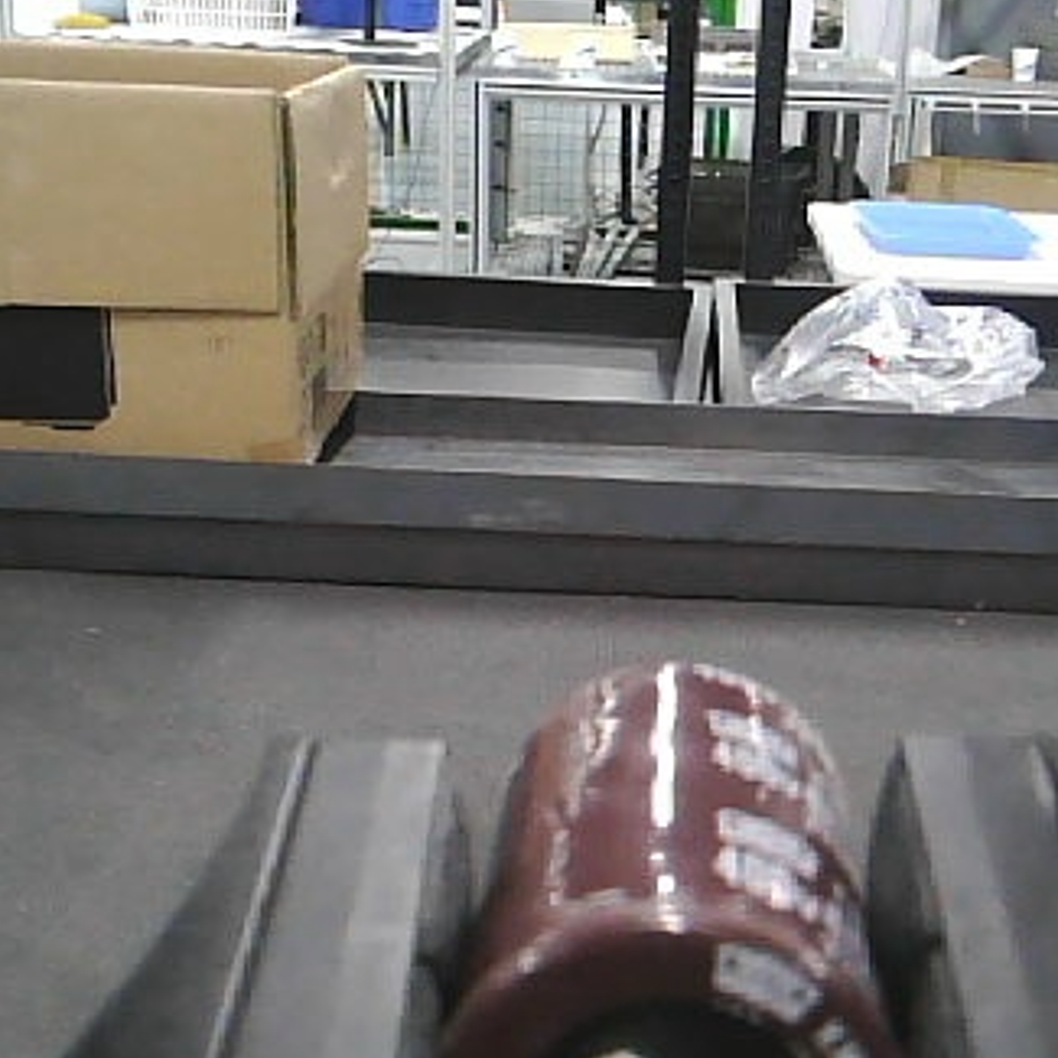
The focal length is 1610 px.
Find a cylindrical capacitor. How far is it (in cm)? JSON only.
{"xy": [678, 994], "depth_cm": 9.3}
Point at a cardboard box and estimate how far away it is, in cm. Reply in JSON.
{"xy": [17, 229], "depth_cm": 91.5}
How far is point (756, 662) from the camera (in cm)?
87.7
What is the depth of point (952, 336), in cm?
155.0
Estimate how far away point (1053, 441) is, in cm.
115.0
